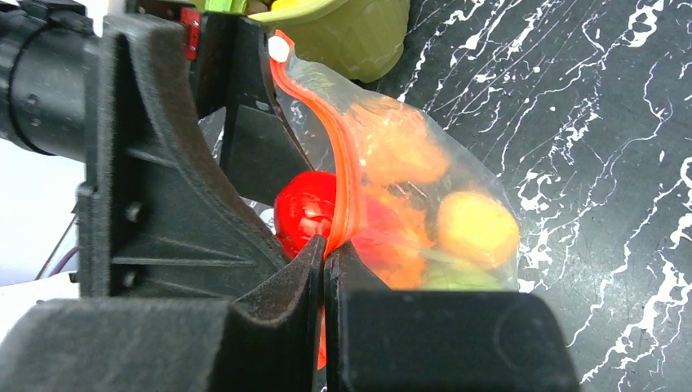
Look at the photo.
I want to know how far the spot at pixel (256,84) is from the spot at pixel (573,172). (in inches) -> Approx. 12.4 inches
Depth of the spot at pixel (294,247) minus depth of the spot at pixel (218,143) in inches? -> Approx. -14.7 inches
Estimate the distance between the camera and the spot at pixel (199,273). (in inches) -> Approx. 5.3 inches
